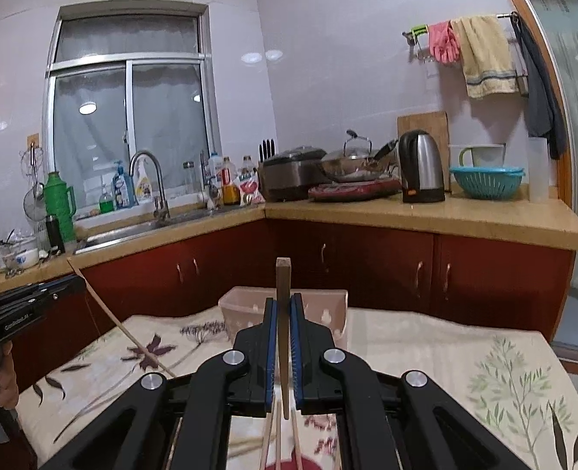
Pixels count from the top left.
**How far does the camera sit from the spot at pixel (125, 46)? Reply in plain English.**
121.0 centimetres from the camera.

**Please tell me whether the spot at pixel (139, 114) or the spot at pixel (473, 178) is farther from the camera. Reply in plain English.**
The spot at pixel (139, 114) is more distant.

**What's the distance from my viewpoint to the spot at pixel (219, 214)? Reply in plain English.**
Looks like 107.2 centimetres.

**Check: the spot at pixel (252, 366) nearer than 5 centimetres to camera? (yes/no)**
no

